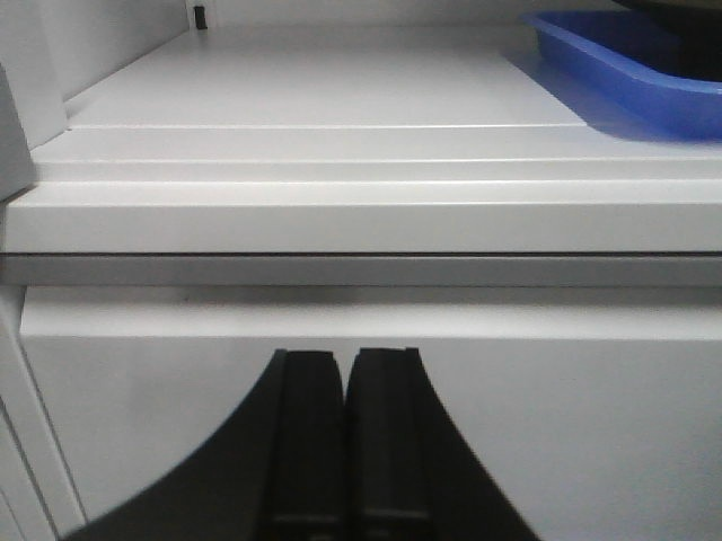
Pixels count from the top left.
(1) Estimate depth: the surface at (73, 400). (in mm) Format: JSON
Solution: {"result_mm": 269}
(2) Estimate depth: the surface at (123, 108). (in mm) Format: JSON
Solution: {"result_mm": 339}
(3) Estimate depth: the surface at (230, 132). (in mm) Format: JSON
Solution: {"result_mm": 292}
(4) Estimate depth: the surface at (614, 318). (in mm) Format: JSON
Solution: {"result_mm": 239}
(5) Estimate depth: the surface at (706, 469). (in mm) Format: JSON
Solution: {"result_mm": 276}
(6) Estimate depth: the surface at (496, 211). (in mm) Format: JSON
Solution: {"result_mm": 218}
